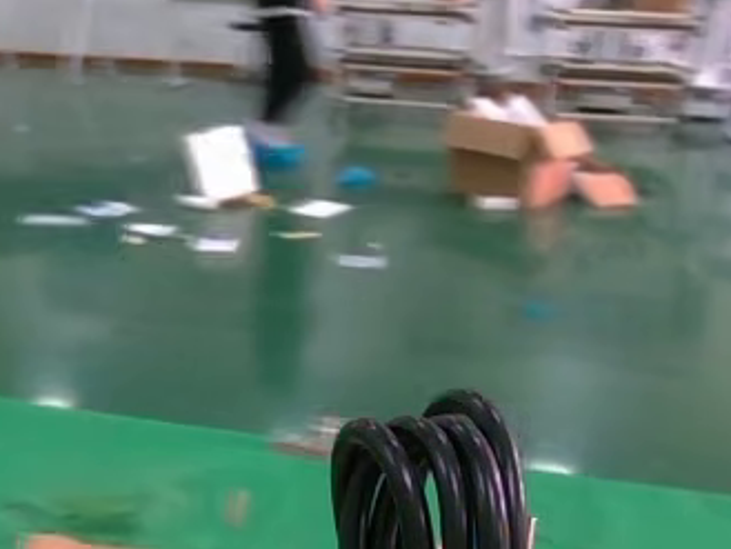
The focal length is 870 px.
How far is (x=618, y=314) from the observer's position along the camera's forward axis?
3363mm

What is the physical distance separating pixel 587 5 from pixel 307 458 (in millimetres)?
6444

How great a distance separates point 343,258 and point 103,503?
3.104 metres

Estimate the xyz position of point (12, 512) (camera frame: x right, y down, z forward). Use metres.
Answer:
(-0.278, 0.187, 0.670)

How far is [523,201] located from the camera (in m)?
4.352

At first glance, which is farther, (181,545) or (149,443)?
(149,443)

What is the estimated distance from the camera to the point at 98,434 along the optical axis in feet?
2.584

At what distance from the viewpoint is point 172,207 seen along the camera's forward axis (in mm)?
4334

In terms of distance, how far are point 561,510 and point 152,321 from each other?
8.260 feet

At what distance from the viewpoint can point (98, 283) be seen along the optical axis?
336.5 centimetres

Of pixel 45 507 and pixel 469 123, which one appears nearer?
pixel 45 507

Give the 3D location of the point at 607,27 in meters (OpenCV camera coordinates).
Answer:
(1.772, -1.786, 6.551)

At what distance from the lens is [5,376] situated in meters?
2.602

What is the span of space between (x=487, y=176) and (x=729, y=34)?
310.6 cm

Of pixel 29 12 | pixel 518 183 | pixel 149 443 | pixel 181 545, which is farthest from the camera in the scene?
pixel 29 12

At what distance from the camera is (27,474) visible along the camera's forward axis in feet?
2.369

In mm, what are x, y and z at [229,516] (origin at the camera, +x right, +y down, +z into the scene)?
(-108, 193, 678)

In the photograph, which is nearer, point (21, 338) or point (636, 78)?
point (21, 338)

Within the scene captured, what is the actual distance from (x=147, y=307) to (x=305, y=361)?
0.695 metres

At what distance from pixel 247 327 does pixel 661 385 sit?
1409 millimetres

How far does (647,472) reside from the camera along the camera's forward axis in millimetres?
2309

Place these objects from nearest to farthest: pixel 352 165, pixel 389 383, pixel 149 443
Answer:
pixel 149 443, pixel 389 383, pixel 352 165

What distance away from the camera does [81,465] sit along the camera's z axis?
0.737m
